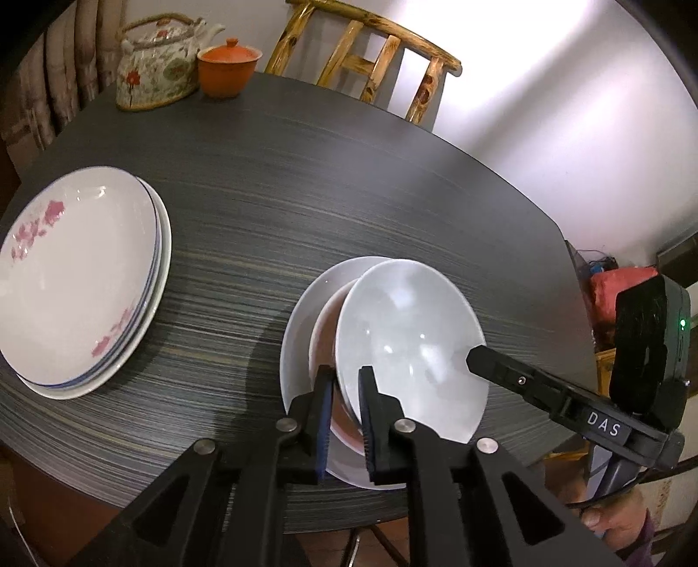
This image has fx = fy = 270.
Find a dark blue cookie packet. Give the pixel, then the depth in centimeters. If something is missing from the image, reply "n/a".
n/a
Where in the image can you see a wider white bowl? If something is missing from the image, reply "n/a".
305,318
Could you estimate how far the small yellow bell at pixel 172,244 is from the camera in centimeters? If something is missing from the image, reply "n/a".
n/a
